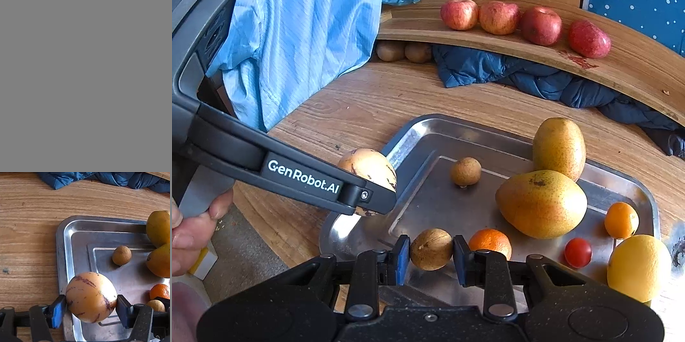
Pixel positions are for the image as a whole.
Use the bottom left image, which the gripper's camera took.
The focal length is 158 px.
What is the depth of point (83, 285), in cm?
13.0
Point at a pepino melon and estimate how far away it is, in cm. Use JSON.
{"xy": [90, 297], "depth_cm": 12.5}
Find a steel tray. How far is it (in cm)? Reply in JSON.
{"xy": [61, 249], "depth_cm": 20.4}
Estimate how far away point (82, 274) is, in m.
0.140
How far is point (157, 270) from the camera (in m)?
0.214
